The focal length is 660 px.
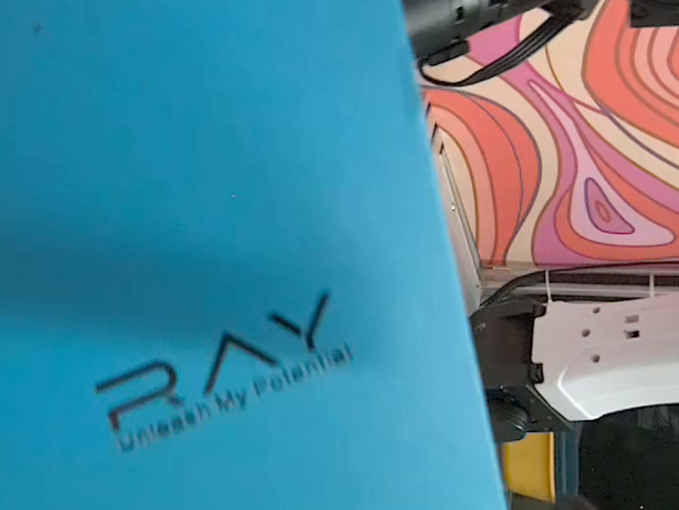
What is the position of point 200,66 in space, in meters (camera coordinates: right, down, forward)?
(-0.021, -0.026, 0.095)

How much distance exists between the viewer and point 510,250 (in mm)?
920

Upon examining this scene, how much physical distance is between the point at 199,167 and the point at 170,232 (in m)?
0.012

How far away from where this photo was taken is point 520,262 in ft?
3.056

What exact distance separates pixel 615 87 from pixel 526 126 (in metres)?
0.094

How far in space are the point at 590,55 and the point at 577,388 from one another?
0.346 m

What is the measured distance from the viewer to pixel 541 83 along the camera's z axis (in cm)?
72.4

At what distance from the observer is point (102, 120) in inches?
3.69

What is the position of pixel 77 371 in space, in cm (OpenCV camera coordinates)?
(-4.6, 1.9, 11.0)

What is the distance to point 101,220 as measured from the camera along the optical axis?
10.1cm

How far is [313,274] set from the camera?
0.116 m

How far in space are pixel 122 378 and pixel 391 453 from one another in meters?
0.050

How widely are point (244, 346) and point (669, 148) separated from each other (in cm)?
73.1

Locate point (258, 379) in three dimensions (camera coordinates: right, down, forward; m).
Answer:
(-0.015, 0.020, 0.120)

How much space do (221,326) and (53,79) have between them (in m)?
0.048

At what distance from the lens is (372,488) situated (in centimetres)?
13.0

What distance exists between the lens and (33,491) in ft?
0.374

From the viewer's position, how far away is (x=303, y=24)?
0.318ft
